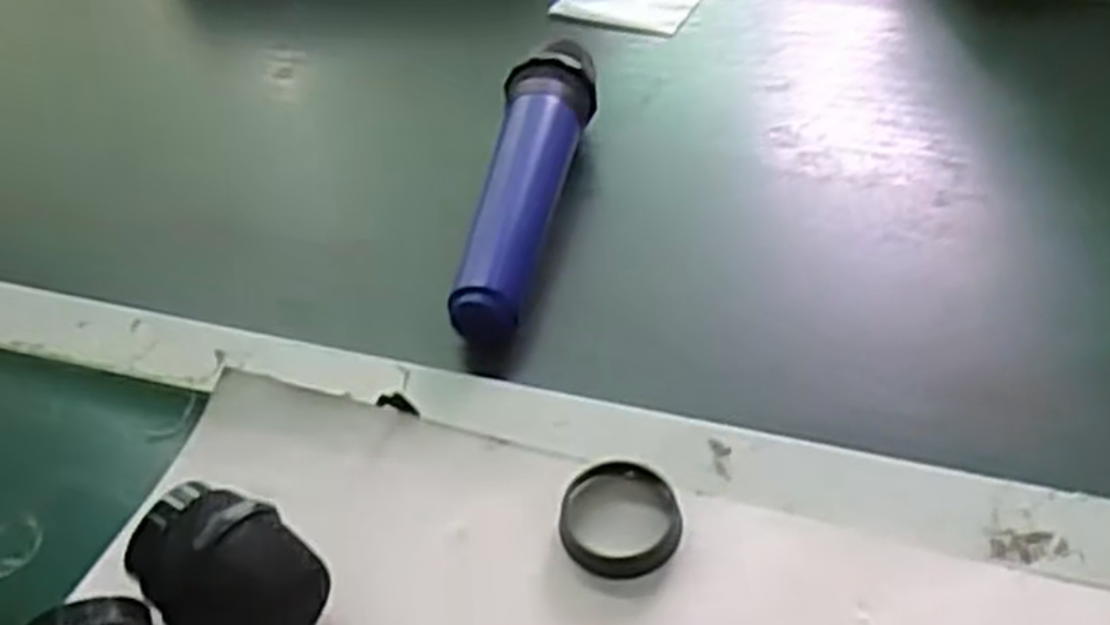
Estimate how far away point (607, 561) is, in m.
0.367
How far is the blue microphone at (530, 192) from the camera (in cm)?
51.2
